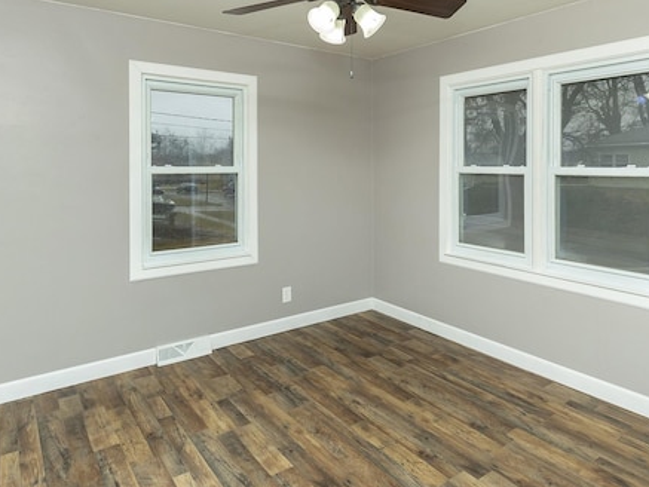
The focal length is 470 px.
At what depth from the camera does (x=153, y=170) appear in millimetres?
3463

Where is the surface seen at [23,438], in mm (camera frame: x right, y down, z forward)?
(-1658, 1069, 2597)

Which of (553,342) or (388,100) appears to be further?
(388,100)

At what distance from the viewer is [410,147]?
4285mm

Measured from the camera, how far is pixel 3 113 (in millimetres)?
2826

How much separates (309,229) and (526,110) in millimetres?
2025

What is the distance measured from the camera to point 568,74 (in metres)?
3.17

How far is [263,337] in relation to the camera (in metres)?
4.07

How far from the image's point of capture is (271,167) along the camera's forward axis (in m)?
4.00

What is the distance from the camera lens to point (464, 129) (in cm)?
395

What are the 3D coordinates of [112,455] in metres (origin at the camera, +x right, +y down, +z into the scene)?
(-1.10, 1.09, 2.47)

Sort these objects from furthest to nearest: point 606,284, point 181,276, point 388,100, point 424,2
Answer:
point 388,100 → point 181,276 → point 606,284 → point 424,2

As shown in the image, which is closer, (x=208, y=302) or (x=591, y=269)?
(x=591, y=269)

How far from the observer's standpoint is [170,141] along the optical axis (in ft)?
11.7

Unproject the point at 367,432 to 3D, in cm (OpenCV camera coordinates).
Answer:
(24, 106, 271)

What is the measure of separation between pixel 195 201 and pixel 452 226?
216 cm

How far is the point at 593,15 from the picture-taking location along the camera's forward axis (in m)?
2.93

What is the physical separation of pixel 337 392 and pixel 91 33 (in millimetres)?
2918

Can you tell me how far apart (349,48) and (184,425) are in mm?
3312

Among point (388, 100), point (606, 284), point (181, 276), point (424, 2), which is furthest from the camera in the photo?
point (388, 100)

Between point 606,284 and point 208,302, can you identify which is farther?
point 208,302

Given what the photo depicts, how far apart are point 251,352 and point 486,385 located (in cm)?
176

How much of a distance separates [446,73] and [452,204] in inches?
43.0
